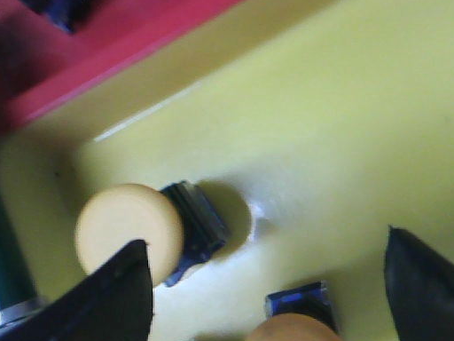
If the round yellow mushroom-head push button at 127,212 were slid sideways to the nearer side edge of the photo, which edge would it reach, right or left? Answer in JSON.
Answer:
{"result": "left"}
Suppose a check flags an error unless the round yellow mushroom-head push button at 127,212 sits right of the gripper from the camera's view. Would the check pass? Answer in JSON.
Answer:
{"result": "no"}
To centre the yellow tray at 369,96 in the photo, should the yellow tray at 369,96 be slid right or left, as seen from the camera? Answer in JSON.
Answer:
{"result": "left"}
